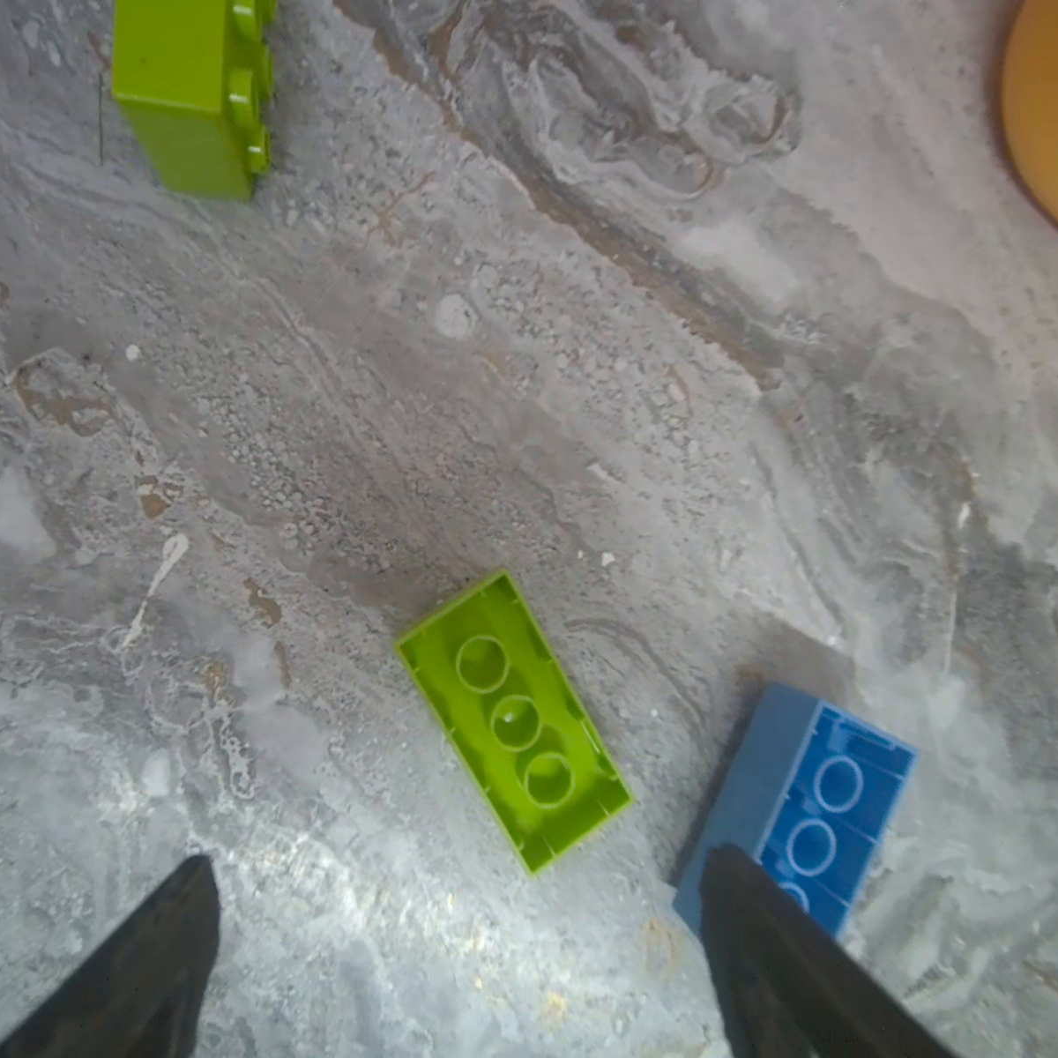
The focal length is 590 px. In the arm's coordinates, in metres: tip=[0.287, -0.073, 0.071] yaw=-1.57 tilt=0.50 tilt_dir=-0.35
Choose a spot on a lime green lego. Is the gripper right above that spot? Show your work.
Lime green lego: pixel (486, 670)
Spot straight below the gripper: (422, 749)
Offset right in the image ~ 0.014 m
Offset up in the image ~ 0.021 m
Image right, in the arm's axes = (cos(yaw), sin(yaw)) = (cos(-1.57), sin(-1.57)) = (0.001, -1.000)
Image up, in the arm's axes = (-sin(yaw), cos(yaw)) = (1.000, 0.001)
Move = offset right * image right + offset up * image up = 0.014 * (0.001, -1.000) + 0.021 * (1.000, 0.001) = (0.021, -0.014) m
Target = tip + move = (0.287, -0.073) + (0.021, -0.014) = (0.308, -0.087) m
Length of the move = sqrt(0.021**2 + (-0.014)**2) = 0.025 m
Lined up (within 0.02 m)? 0.025 >= 0.02, so no
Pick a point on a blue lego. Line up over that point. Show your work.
Blue lego: pixel (815, 780)
Spot straight below the gripper: (422, 749)
Offset right in the image ~ 0.094 m
Offset up in the image ~ -0.006 m
Image right, in the arm's axes = (cos(yaw), sin(yaw)) = (cos(-1.57), sin(-1.57)) = (0.001, -1.000)
Image up, in the arm's axes = (-sin(yaw), cos(yaw)) = (1.000, 0.001)
Move = offset right * image right + offset up * image up = 0.094 * (0.001, -1.000) + (-0.006) * (1.000, 0.001) = (-0.006, -0.094) m
Target = tip + move = (0.287, -0.073) + (-0.006, -0.094) = (0.281, -0.167) m
Length of the move = sqrt((-0.006)**2 + (-0.094)**2) = 0.094 m
Lined up already (within 0.02 m)? 0.094 >= 0.02, so no
